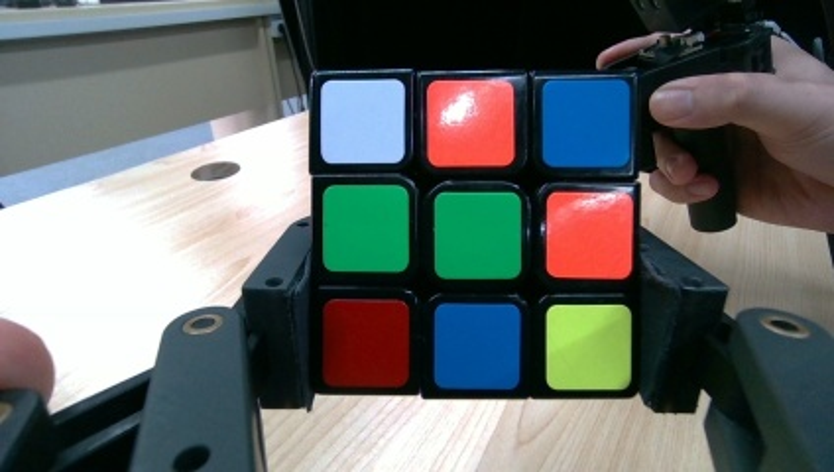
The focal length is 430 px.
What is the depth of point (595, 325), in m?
0.075
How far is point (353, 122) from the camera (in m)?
0.075
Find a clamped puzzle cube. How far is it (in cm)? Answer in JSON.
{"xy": [476, 278], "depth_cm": 7.6}
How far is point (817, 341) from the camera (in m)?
0.058
